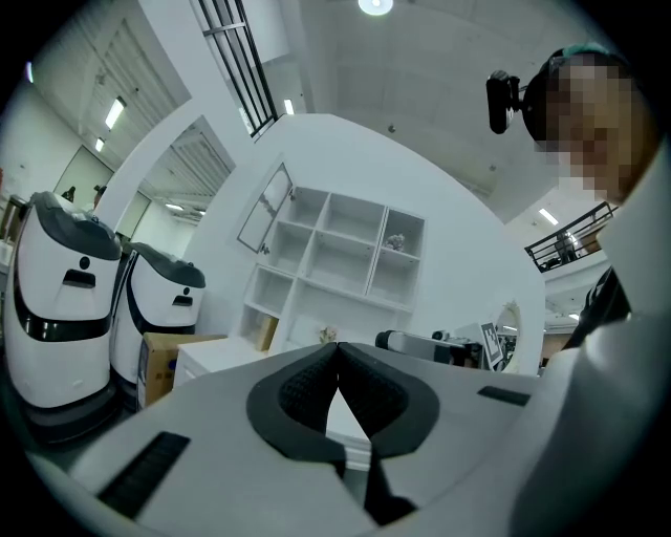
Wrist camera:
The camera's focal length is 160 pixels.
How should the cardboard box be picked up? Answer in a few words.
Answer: Support it from underneath
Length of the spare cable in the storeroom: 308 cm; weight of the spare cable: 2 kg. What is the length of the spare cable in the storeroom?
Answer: The spare cable in the storeroom is 308 cm long.
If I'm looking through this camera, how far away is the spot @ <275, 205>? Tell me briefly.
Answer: Around 952 mm.
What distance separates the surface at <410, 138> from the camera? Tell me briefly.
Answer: Somewhere near 3315 mm.
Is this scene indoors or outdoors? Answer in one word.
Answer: Indoors
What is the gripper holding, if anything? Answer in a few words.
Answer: Nothing, it's empty
